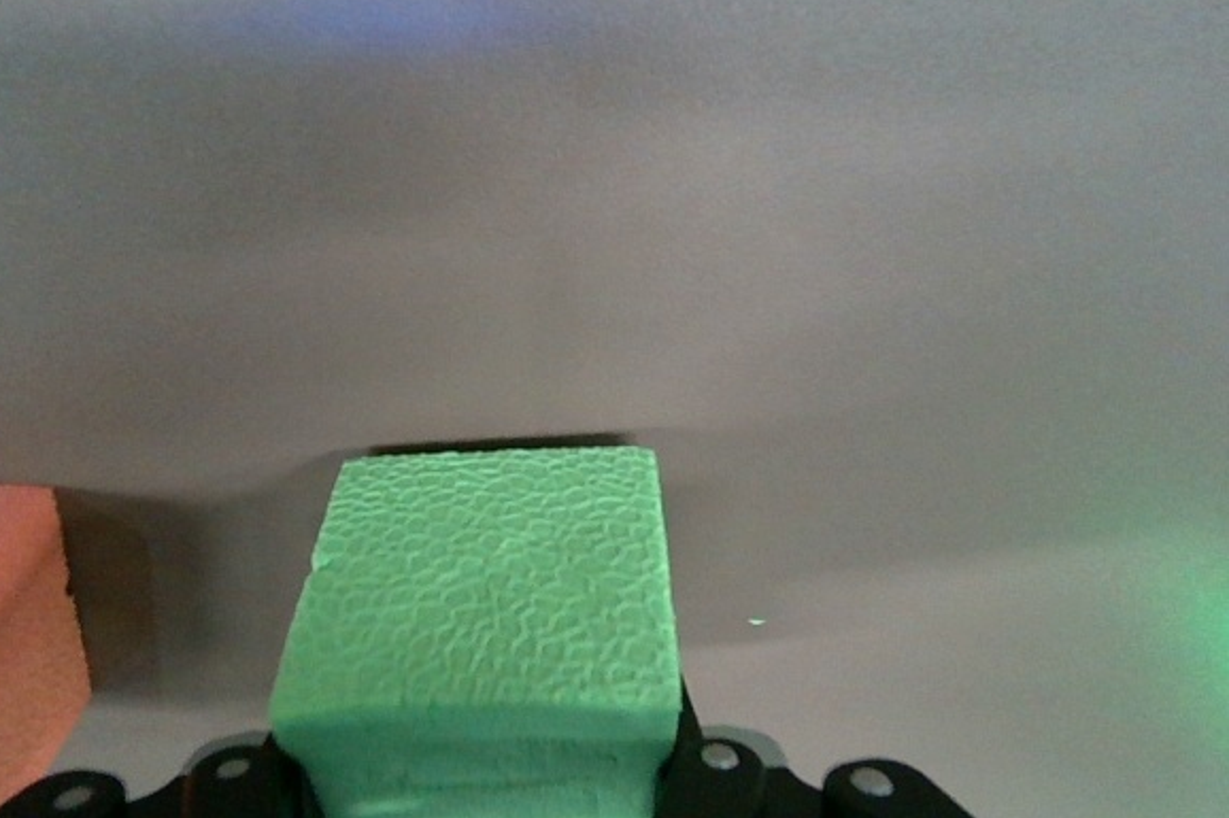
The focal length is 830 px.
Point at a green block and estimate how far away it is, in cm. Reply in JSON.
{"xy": [479, 680], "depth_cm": 11.2}
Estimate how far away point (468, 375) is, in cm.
15.5
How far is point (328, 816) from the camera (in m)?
0.12
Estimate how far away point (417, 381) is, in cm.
15.5
